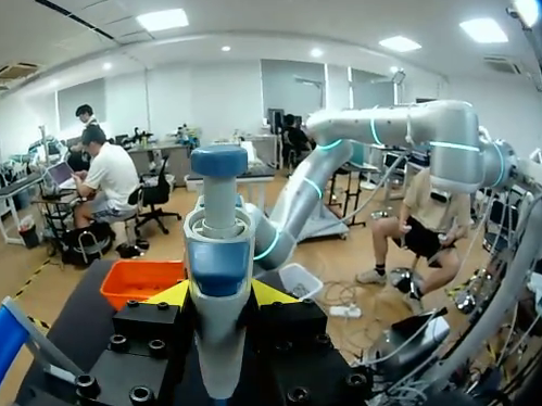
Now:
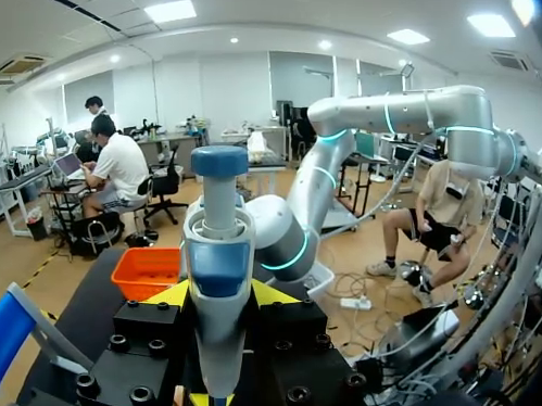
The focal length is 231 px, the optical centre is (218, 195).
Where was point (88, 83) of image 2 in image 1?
[80, 90]
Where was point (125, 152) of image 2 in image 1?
[116, 162]
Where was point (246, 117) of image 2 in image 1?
[236, 126]
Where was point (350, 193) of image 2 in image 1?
[340, 201]
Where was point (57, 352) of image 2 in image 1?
[49, 361]
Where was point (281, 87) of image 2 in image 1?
[273, 95]
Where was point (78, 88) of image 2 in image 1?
[71, 95]
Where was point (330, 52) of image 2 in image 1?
[322, 60]
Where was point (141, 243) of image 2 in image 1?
[132, 252]
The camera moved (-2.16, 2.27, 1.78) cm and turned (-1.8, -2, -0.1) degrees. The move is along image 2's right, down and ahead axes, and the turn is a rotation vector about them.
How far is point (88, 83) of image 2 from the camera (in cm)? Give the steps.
In image 1: (80, 90)
Lens distortion: too large to triangulate
Depth ≈ 472.9 cm
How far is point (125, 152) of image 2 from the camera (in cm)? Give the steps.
In image 1: (116, 162)
Lens distortion: too large to triangulate
Depth ≈ 183.0 cm
